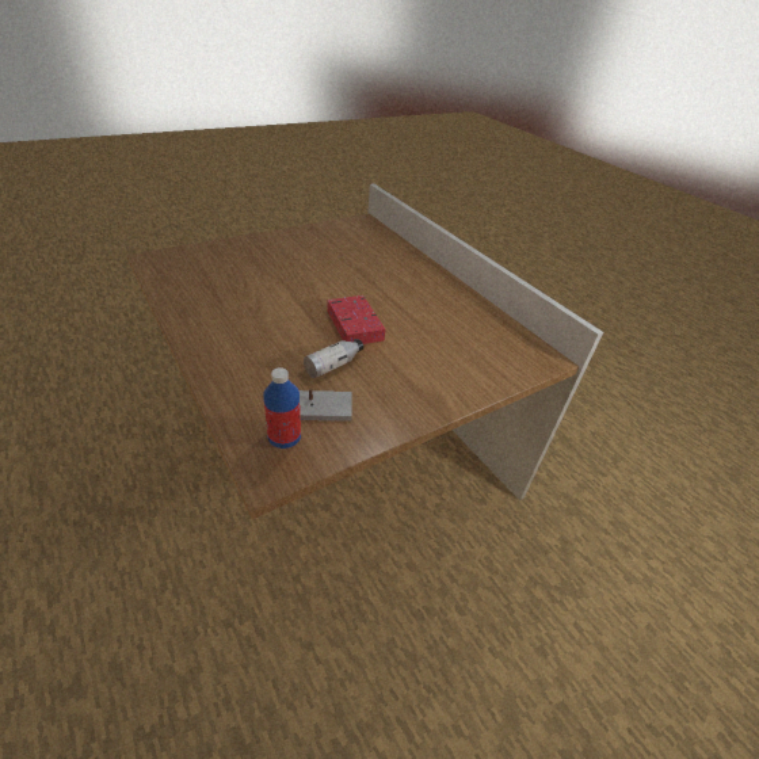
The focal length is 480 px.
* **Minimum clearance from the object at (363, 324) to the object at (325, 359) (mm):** 19
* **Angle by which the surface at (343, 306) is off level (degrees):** 0
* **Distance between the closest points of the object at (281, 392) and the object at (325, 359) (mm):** 146
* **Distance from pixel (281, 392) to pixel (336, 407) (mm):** 190
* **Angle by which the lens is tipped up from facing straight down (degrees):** 49
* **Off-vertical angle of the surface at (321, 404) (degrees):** 90
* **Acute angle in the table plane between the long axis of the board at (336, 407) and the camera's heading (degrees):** 83
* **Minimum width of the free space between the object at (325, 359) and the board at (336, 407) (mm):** 47
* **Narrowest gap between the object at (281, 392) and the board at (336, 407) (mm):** 12
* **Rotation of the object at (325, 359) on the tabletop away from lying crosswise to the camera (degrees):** 41
